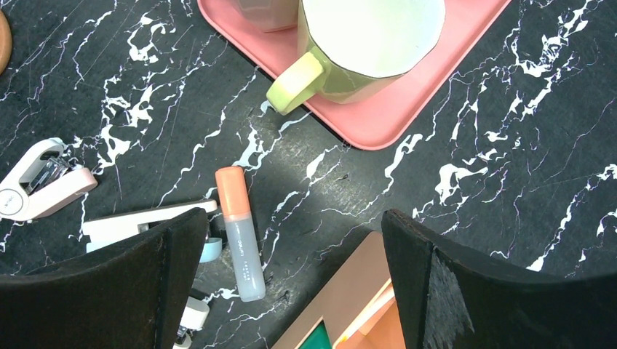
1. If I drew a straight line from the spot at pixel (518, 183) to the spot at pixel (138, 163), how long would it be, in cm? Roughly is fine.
36 centimeters
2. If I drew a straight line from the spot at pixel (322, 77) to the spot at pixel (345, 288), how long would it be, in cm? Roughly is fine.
16 centimeters
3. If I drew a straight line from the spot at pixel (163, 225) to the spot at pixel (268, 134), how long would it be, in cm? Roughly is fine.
18 centimeters
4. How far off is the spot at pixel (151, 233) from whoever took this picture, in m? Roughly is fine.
0.11 meters
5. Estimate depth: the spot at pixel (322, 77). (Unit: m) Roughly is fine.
0.20 meters
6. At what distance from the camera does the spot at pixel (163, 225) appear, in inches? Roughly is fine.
5 inches
